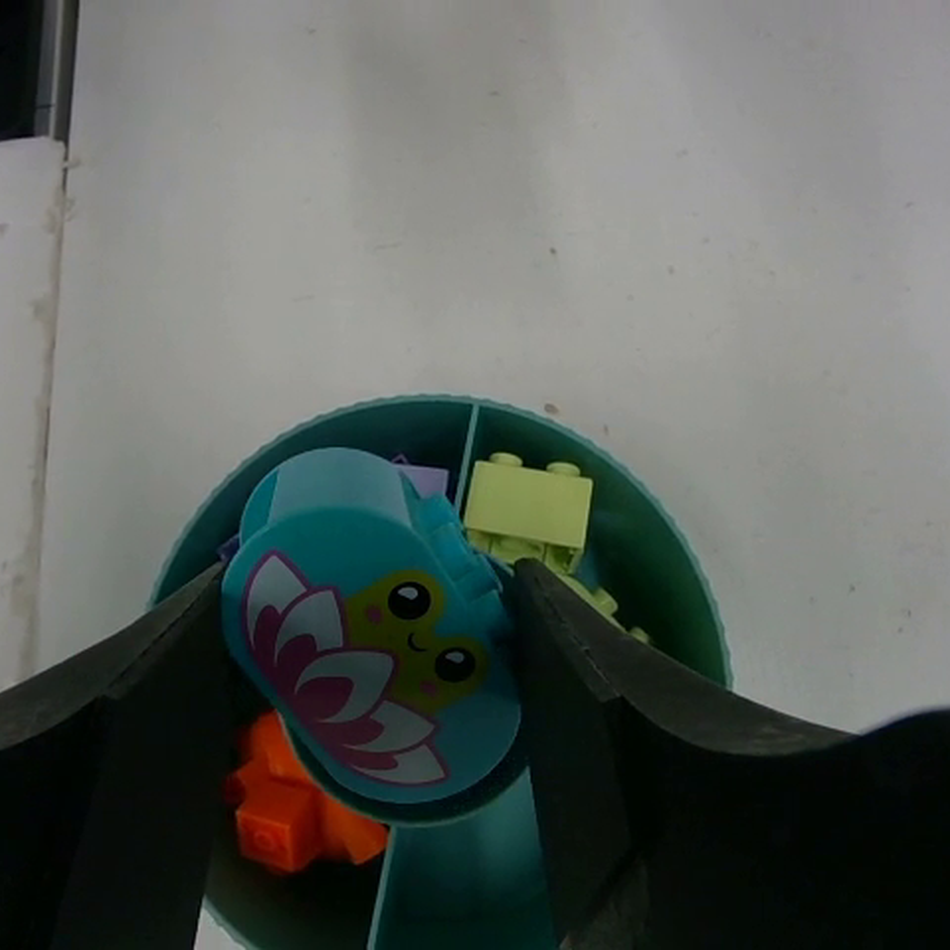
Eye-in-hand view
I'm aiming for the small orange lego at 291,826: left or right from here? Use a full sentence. To line up with the small orange lego at 291,826, the gripper must shift left.
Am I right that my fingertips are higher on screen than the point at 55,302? No.
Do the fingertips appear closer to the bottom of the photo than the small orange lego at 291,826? No.
